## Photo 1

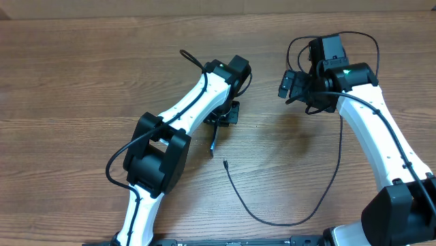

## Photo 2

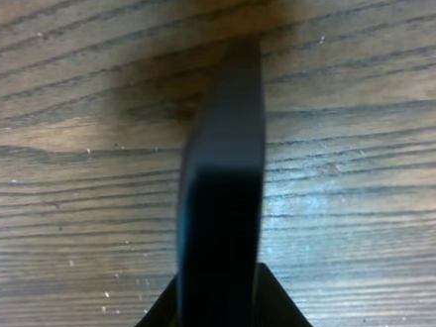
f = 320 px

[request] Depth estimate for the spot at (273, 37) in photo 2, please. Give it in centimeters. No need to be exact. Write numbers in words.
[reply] nine centimetres
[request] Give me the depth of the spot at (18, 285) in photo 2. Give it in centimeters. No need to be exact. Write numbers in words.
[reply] fifteen centimetres
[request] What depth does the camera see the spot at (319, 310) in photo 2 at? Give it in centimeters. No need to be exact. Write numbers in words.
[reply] fourteen centimetres
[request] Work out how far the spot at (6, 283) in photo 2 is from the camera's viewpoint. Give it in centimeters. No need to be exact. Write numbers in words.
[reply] fifteen centimetres
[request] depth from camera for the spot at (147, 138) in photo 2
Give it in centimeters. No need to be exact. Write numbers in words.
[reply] eleven centimetres
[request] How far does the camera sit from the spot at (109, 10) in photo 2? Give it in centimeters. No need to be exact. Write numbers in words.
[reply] nine centimetres
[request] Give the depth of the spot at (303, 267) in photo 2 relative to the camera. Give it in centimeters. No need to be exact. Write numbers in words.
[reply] thirteen centimetres
